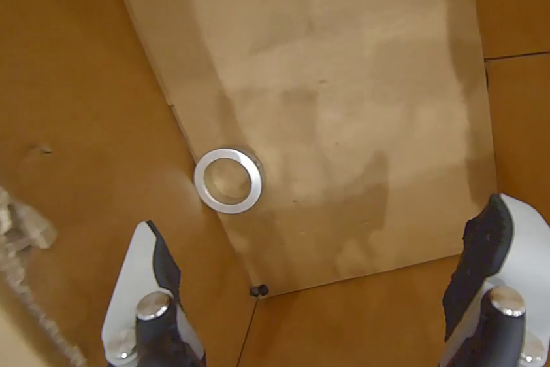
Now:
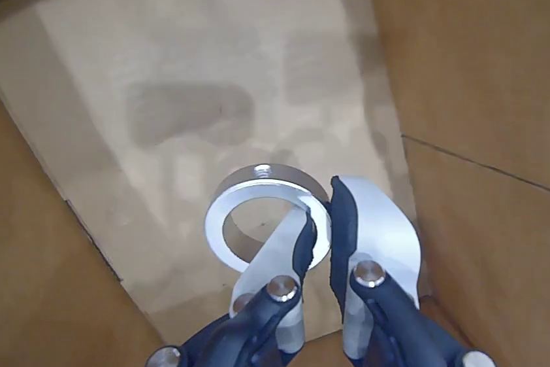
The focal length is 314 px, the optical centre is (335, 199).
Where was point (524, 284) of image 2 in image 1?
out of view
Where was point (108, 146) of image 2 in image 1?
[211, 56]
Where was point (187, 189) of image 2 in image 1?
[273, 101]
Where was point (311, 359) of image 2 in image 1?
[370, 289]
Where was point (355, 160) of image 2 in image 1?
[433, 79]
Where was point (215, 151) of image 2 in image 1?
[301, 66]
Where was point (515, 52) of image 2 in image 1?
out of view
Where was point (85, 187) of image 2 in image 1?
[189, 93]
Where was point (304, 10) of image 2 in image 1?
out of view
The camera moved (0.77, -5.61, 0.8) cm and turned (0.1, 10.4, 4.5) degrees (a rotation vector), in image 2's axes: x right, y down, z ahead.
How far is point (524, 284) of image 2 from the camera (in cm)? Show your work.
Same point in image 1: out of view, so can't triangulate
Depth ≈ 13.8 cm
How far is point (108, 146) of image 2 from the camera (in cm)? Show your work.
Same point in image 1: (211, 56)
Lens distortion: too large to triangulate
Depth ≈ 18.0 cm
